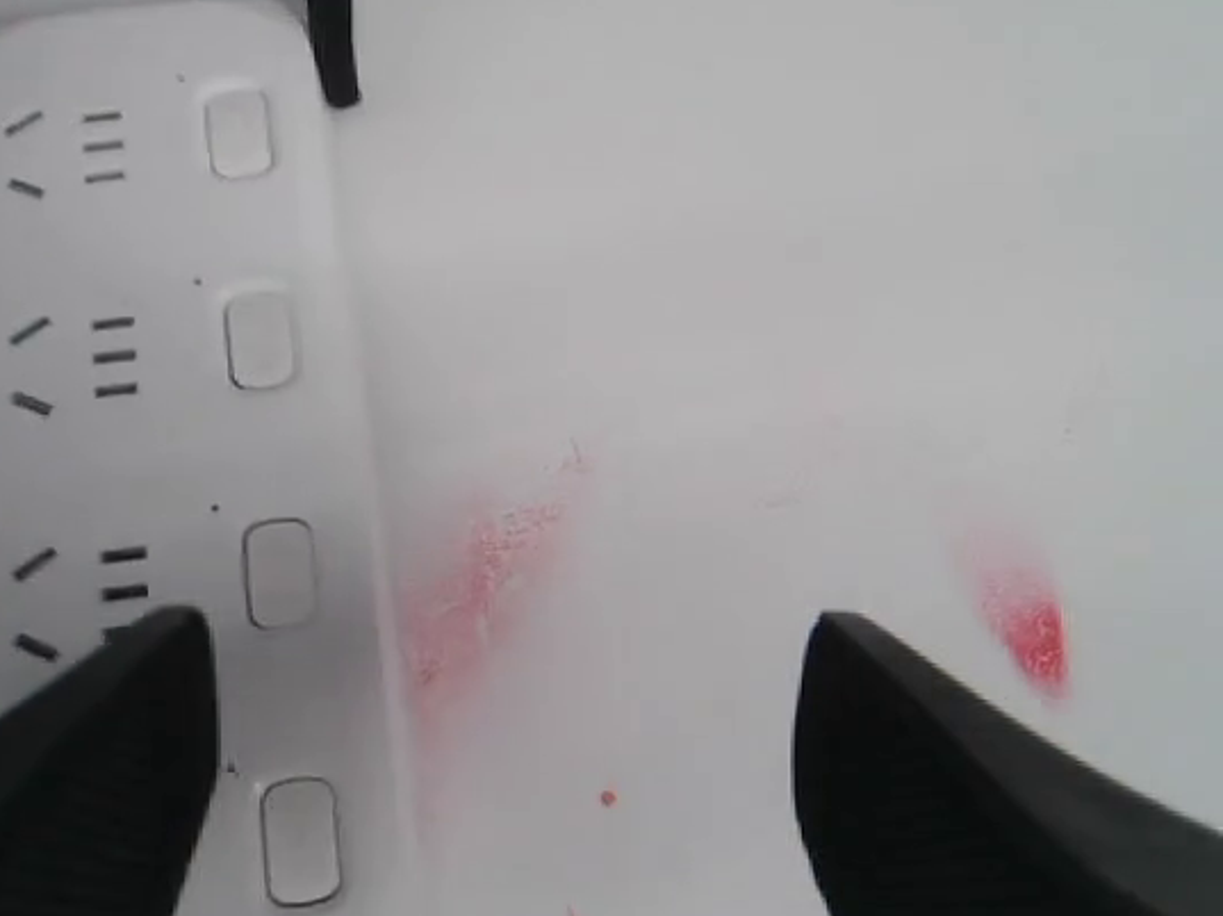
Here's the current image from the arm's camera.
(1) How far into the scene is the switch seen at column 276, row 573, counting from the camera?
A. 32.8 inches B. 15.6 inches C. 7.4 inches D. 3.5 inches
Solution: C.
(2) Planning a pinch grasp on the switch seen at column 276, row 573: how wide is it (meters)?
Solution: 0.012 meters
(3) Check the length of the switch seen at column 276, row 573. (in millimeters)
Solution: 18 millimeters
